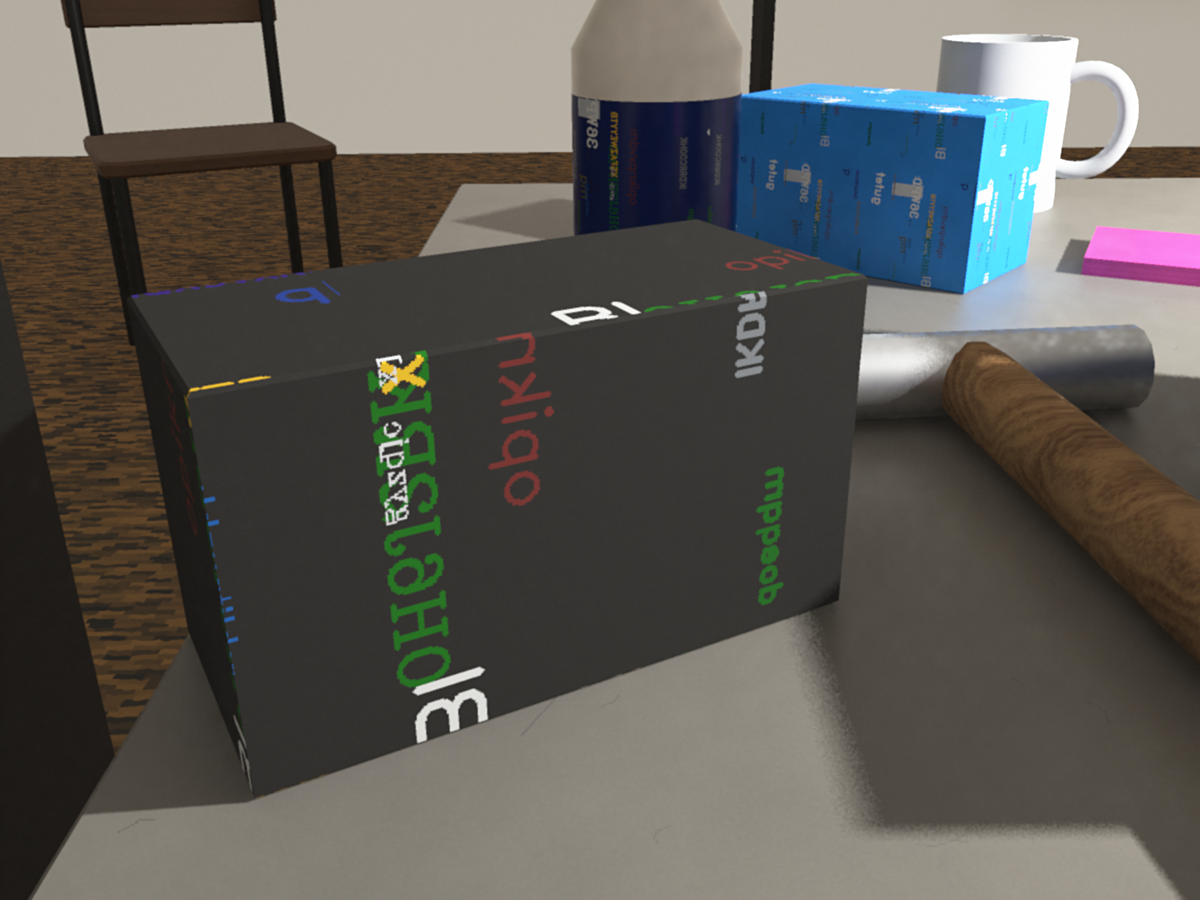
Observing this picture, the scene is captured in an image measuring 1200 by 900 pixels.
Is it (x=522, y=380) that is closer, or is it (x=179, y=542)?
(x=522, y=380)

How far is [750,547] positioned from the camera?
23.2cm

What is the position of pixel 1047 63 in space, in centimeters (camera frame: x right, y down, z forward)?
(24.0, -20.7, 59.6)

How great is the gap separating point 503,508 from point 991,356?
191 mm

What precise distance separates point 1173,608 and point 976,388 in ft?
0.353

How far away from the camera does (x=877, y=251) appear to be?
500mm

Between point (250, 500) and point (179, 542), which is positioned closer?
point (250, 500)

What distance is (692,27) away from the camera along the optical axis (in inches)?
14.44

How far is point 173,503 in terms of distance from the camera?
214 millimetres

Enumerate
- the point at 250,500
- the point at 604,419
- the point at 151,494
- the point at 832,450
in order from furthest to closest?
the point at 151,494 > the point at 832,450 > the point at 604,419 > the point at 250,500

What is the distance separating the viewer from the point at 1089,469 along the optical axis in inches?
10.36

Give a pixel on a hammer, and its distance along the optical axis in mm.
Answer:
(1057, 442), 278 mm

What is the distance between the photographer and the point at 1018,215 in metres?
0.503

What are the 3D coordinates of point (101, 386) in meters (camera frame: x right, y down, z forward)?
(-1.017, -0.130, 2.271)

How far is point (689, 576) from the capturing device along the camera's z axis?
0.227 m

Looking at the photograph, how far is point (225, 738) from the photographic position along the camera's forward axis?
0.211 metres

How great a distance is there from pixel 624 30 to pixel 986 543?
205mm

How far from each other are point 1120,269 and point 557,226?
282mm
